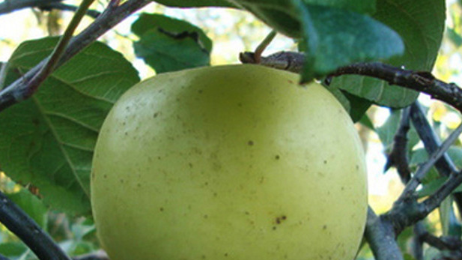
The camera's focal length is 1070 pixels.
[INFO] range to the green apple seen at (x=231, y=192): 0.282 m
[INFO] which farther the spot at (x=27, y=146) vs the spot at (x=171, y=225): the spot at (x=27, y=146)
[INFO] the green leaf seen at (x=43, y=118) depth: 0.390 m
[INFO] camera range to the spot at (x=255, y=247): 0.285 m
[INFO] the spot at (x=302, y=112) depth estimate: 0.290 m
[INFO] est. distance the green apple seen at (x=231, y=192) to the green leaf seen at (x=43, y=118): 0.128 m
